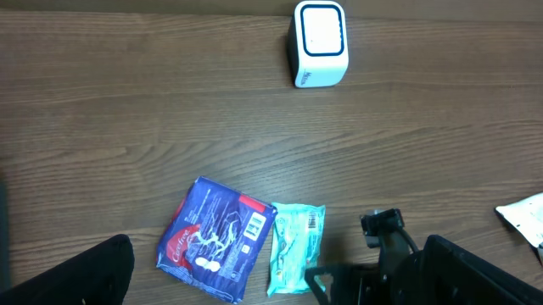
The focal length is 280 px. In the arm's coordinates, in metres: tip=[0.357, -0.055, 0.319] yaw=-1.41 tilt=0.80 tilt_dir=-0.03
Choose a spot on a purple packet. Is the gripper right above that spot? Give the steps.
Purple packet: at (214, 237)
Spot straight below the gripper: (230, 247)
Error right in the picture: about -0.020 m
Error up in the picture: about 0.011 m
Picture right, in the arm's axes = (cos(yaw), sin(yaw)) = (cos(-1.41), sin(-1.41)) = (0.160, -0.987)
Picture up, in the arm's axes = (-sin(yaw), cos(yaw)) = (0.987, 0.160)
Move = error right * picture right + error up * picture up = -0.020 * (0.160, -0.987) + 0.011 * (0.987, 0.160) = (0.008, 0.022) m
Goal = tip + move = (0.357, -0.055) + (0.008, 0.022) = (0.365, -0.033) m
Length of the move = sqrt(0.008^2 + 0.022^2) = 0.023 m
Lined up (within 0.02 m)? 0.023 >= 0.02, so no
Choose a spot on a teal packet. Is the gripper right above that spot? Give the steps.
Teal packet: at (299, 224)
Spot straight below the gripper: (230, 247)
Error right in the picture: about 0.098 m
Error up in the picture: about 0.033 m
Picture right, in the arm's axes = (cos(yaw), sin(yaw)) = (cos(-1.41), sin(-1.41)) = (0.160, -0.987)
Picture up, in the arm's axes = (-sin(yaw), cos(yaw)) = (0.987, 0.160)
Move = error right * picture right + error up * picture up = 0.098 * (0.160, -0.987) + 0.033 * (0.987, 0.160) = (0.048, -0.091) m
Goal = tip + move = (0.357, -0.055) + (0.048, -0.091) = (0.405, -0.146) m
Length of the move = sqrt(0.048^2 + (-0.091)^2) = 0.103 m
Lined up (within 0.02 m)? 0.103 >= 0.02, so no
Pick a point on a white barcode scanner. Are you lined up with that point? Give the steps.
White barcode scanner: at (317, 51)
Spot straight below the gripper: (230, 247)
Error right in the picture: about 0.123 m
Error up in the picture: about 0.305 m
Picture right, in the arm's axes = (cos(yaw), sin(yaw)) = (cos(-1.41), sin(-1.41)) = (0.160, -0.987)
Picture up, in the arm's axes = (-sin(yaw), cos(yaw)) = (0.987, 0.160)
Move = error right * picture right + error up * picture up = 0.123 * (0.160, -0.987) + 0.305 * (0.987, 0.160) = (0.321, -0.073) m
Goal = tip + move = (0.357, -0.055) + (0.321, -0.073) = (0.678, -0.128) m
Length of the move = sqrt(0.321^2 + (-0.073)^2) = 0.329 m
Lined up (within 0.02 m)? 0.329 >= 0.02, so no
